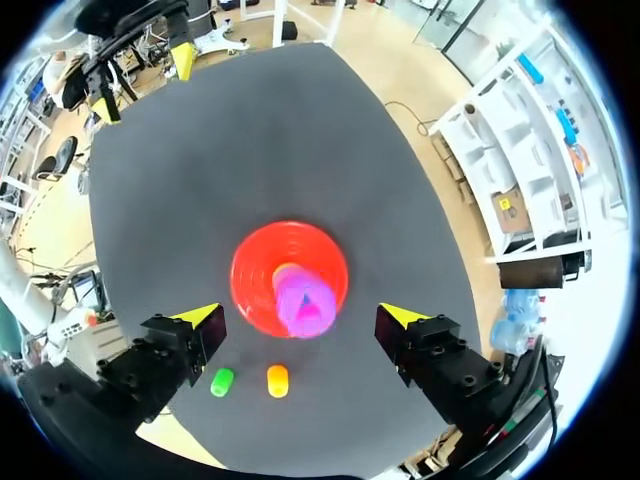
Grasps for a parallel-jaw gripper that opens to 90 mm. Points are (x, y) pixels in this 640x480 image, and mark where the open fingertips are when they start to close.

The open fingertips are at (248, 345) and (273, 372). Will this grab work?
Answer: No

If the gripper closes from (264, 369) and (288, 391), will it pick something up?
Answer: Yes

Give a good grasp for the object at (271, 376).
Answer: [[261, 378], [294, 379]]

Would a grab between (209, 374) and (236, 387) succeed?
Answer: Yes

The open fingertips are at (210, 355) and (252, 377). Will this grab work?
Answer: No

